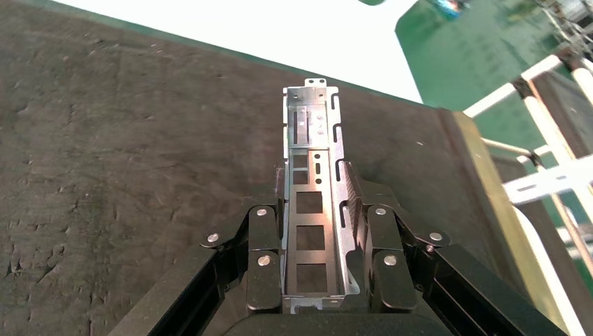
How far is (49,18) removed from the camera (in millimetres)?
173

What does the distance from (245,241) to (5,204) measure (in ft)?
0.35

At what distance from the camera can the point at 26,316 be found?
0.12 metres

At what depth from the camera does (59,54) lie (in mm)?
167

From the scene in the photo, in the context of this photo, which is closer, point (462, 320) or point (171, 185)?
point (462, 320)

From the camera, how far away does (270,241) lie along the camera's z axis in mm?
103

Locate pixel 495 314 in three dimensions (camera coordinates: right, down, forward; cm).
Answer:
(5.1, 3.7, 7.8)

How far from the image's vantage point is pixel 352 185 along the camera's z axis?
0.14 meters

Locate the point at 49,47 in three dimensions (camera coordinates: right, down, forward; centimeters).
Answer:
(-13.6, -6.8, 16.6)

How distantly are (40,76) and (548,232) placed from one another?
170.7 cm

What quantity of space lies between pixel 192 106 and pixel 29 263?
11.5 cm

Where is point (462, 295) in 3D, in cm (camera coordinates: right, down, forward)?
(4.9, 3.7, 8.9)

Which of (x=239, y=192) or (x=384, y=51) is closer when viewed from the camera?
(x=239, y=192)

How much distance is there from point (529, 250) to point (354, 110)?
23.9 cm

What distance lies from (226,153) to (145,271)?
0.269 feet

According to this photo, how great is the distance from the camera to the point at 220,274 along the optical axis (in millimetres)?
103

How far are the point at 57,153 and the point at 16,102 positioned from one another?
3.2 cm

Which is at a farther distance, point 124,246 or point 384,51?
point 384,51

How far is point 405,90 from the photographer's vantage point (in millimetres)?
578

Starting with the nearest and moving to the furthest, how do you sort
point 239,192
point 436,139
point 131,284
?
point 131,284 < point 239,192 < point 436,139

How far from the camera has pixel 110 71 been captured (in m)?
0.18

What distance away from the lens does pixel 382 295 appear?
0.267 ft

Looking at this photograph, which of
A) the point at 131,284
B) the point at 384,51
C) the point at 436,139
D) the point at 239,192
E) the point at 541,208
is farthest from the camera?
the point at 541,208
